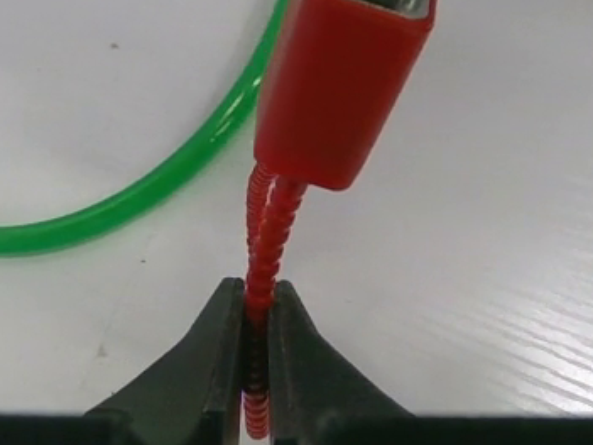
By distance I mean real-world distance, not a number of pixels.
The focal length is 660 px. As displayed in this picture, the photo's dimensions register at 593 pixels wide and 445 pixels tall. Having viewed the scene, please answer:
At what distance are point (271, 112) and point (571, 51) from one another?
0.559 ft

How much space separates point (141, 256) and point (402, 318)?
0.10 meters

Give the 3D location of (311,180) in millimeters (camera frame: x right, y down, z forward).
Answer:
(2, -6, 97)

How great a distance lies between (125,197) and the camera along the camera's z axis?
0.25 meters

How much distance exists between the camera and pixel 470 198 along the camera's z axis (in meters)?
0.22

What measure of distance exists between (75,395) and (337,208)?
0.12m

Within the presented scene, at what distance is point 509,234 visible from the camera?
216 millimetres

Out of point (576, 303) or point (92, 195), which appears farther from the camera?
point (92, 195)

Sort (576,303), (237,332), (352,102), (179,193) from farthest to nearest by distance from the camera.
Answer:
(179,193) > (576,303) > (237,332) > (352,102)

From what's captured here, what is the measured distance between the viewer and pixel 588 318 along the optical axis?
8.05 inches

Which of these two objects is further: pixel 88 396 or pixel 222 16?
pixel 222 16

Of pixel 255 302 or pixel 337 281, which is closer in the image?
pixel 255 302

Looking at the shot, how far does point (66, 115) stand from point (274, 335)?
199mm

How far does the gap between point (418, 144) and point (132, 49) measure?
0.418ft

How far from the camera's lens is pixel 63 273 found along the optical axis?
0.842 ft

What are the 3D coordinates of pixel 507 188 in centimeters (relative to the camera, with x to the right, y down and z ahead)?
(7.0, -1.1, 22.0)

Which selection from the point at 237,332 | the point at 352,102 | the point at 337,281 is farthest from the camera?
the point at 337,281

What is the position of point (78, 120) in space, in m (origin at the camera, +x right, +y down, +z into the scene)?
(-0.092, -0.043, 0.272)

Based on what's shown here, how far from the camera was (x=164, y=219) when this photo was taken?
250mm

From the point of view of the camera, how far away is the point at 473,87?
0.757ft

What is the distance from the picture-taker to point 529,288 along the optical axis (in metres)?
0.21

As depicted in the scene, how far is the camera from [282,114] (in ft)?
0.29
